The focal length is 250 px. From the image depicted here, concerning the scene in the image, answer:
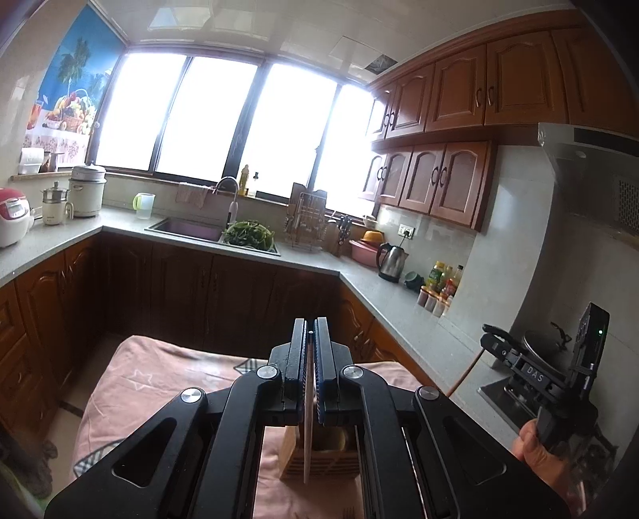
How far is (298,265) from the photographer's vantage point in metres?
1.37

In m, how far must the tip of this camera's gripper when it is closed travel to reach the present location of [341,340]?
1.19

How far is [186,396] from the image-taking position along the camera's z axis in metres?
0.06

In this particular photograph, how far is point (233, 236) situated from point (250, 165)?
71.8cm

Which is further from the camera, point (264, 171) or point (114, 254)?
point (264, 171)

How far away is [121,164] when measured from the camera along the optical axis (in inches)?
60.40

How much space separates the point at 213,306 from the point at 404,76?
1.96m

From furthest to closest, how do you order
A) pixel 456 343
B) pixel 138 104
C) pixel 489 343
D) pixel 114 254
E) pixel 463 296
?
pixel 138 104, pixel 114 254, pixel 463 296, pixel 456 343, pixel 489 343

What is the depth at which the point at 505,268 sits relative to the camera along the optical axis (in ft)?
2.43

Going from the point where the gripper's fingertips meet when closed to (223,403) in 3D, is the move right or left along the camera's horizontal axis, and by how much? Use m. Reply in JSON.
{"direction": "left", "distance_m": 0.027}

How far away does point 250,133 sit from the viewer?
1772 mm

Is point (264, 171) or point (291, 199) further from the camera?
point (264, 171)

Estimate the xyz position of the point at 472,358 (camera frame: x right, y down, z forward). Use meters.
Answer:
(0.634, 0.370, 0.741)

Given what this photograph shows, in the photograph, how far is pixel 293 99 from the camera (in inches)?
69.07

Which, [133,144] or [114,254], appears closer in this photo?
[114,254]

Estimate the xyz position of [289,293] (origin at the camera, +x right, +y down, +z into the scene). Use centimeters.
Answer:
(-10.5, 18.1, 141.3)

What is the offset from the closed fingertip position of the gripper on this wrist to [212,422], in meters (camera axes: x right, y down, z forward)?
(-0.030, 0.016, -0.069)

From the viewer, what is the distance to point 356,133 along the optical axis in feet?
6.46

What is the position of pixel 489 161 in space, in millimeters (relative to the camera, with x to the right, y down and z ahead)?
(799, -441, 795)

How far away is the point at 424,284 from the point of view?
1437 millimetres

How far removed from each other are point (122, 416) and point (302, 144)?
6.798 feet

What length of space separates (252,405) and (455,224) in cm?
139.3

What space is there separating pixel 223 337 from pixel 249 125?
1597 mm

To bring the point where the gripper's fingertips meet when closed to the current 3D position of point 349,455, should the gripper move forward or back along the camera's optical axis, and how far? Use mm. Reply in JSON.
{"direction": "forward", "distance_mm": 147}

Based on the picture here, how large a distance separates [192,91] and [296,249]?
5.279 ft

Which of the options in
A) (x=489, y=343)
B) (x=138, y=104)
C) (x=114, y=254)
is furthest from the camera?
(x=138, y=104)

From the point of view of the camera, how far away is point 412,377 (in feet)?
2.15
